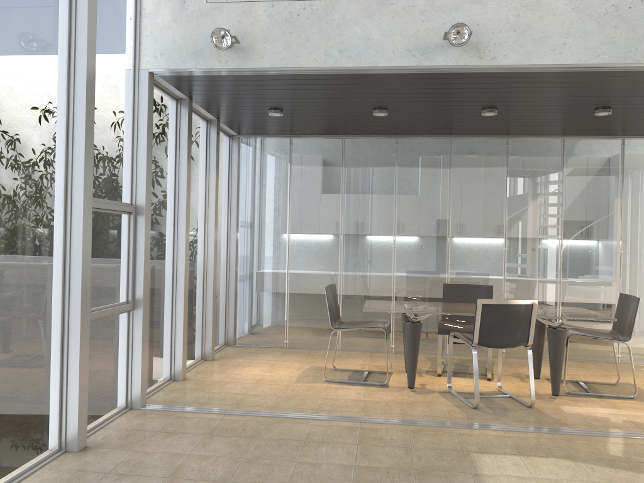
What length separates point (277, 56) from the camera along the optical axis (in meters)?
4.31

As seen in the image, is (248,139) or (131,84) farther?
(248,139)

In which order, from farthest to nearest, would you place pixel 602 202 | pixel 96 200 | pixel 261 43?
pixel 602 202
pixel 261 43
pixel 96 200

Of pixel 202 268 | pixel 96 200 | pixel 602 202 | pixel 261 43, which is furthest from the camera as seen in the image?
pixel 602 202

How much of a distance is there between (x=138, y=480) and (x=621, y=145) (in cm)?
627

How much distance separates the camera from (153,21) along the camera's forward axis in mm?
4420

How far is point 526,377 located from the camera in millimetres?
5798

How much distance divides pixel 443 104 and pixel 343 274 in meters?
2.60

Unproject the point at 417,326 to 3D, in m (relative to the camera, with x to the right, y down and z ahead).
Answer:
(0.89, 0.79, 5.20)

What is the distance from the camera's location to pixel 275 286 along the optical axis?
709cm

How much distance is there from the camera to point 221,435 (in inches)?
153

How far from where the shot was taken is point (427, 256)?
272 inches

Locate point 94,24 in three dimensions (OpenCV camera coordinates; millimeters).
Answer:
(-1468, -1399, 3592)

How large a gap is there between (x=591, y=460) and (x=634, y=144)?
174 inches

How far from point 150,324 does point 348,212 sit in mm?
3035

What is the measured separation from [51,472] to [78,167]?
1.82 metres

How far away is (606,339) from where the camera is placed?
5.12 meters

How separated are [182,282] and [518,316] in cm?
307

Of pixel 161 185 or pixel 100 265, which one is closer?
pixel 100 265

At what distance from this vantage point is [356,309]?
700 cm

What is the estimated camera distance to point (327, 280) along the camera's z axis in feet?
23.1

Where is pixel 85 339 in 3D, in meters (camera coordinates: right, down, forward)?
(-1.52, 0.63, 3.58)

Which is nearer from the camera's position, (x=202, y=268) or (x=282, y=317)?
(x=202, y=268)
